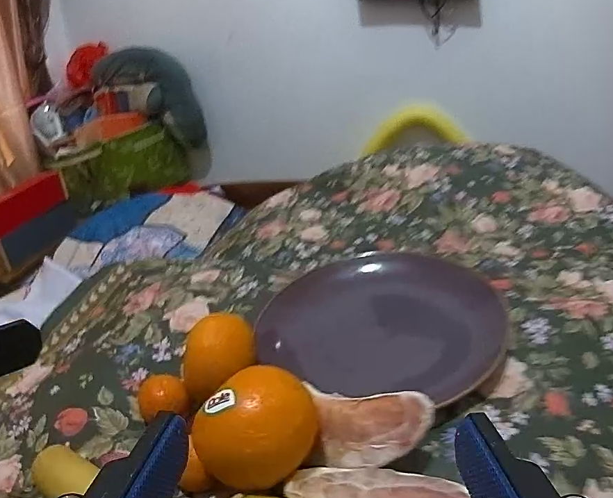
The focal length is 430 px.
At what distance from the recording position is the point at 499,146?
27.54 inches

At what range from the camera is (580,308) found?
31.1 centimetres

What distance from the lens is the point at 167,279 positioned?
0.444m

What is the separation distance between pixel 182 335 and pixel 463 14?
139.1 centimetres

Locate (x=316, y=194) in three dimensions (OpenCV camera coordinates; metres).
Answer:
(0.017, -0.096, 0.744)

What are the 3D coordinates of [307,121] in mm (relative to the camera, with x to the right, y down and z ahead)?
(2, -498, 1623)

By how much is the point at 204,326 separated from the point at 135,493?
206mm

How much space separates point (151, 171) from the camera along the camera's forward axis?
165.0 cm

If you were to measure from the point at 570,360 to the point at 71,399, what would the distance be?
378 mm

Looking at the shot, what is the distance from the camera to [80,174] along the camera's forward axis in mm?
1549

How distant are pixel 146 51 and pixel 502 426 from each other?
181.1 centimetres

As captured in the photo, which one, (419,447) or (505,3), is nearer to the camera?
(419,447)

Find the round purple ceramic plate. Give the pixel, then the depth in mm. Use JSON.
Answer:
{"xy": [381, 331], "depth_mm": 327}

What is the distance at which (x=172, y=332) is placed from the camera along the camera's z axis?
0.357 meters

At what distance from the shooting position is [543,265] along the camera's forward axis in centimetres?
42.4

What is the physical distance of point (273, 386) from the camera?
0.641ft

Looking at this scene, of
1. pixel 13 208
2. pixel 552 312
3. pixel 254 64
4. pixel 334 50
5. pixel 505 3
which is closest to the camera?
pixel 552 312

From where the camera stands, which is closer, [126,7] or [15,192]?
[15,192]
